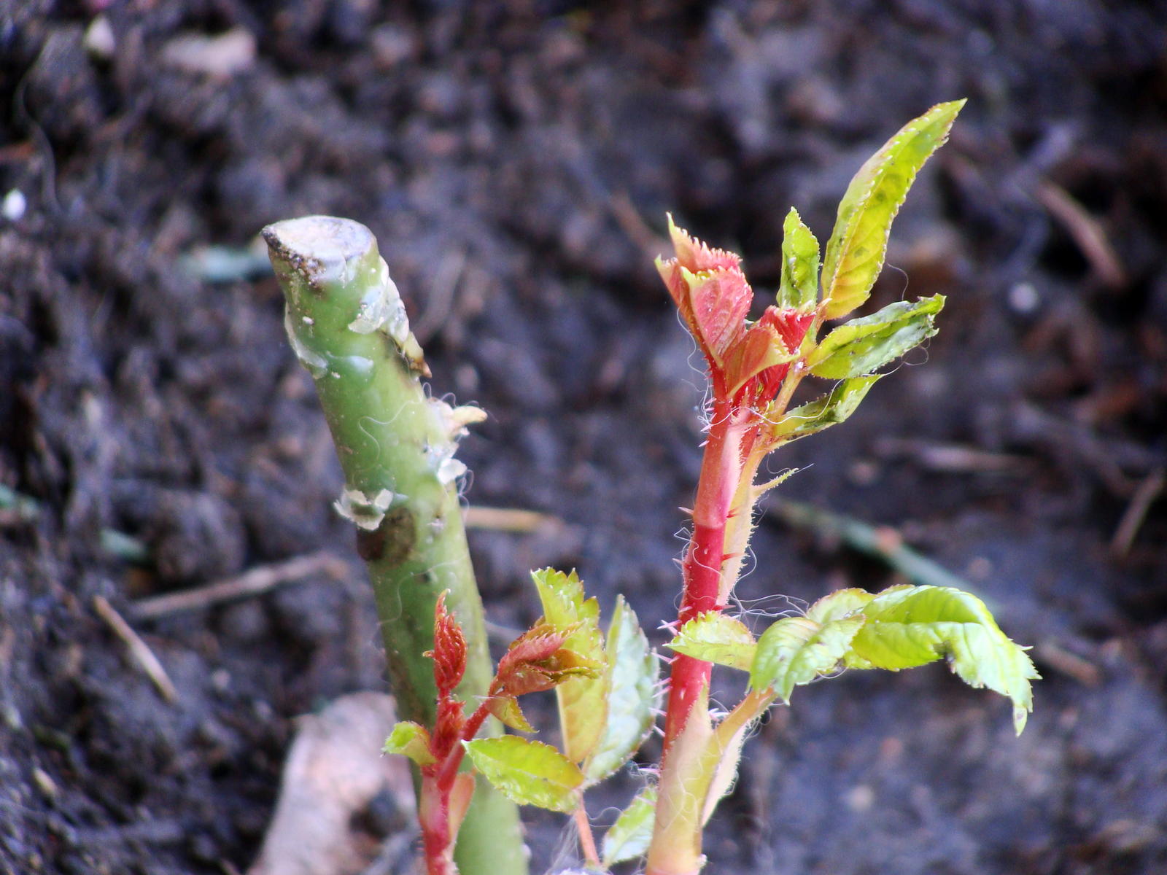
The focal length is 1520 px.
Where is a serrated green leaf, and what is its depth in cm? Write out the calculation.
Pixel: (877, 208)
Endpoints: (826, 313), (937, 105)
Size in the image = √((937 − 826)² + (313 − 105)²) = 236 px
True size ≈ 2.5 cm
Depth = focal length × true size / size in the image = 1520 × 2.5 / 236 = 16.1 cm
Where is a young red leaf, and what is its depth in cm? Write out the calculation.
Pixel: (707, 292)
Endpoints: (670, 216), (729, 347)
Size in the image = √((729 − 670)² + (347 − 216)²) = 144 px
True size ≈ 1.5 cm
Depth = focal length × true size / size in the image = 1520 × 1.5 / 144 = 15.8 cm
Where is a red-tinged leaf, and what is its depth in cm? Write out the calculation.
Pixel: (587, 647)
Endpoints: (564, 573), (589, 752)
Size in the image = √((589 − 564)² + (752 − 573)²) = 181 px
True size ≈ 2.1 cm
Depth = focal length × true size / size in the image = 1520 × 2.1 / 181 = 17.6 cm
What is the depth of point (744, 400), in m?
0.164
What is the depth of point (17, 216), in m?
0.253
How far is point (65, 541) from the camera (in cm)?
25.2
